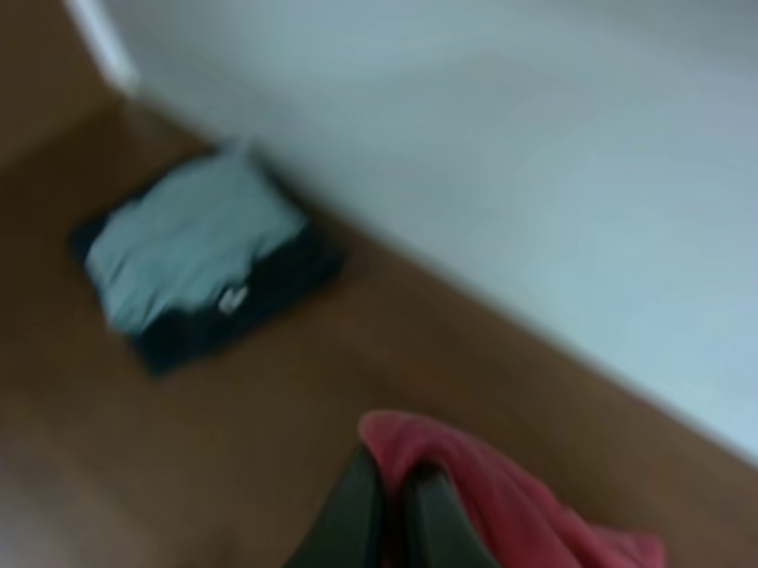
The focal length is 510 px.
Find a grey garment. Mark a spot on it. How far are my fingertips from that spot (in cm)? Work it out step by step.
Where the fingertips would meet: at (389, 470), depth ≈ 9.5 cm
Grey garment: at (182, 242), depth ≈ 57.3 cm
Forward = object depth - fingertip depth = 57.3 - 9.5 = 47.8 cm
Right of the fingertips ≈ -23.3 cm
Down from the fingertips ≈ -8.0 cm
Distance = sqrt(forward^2 + right^2 + down^2) = sqrt(47.8^2 + (-23.3)^2 + (-8.0)^2) = 53.8 cm
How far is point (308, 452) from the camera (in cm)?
52.2
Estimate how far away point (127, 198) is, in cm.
67.0
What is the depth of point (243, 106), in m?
0.69
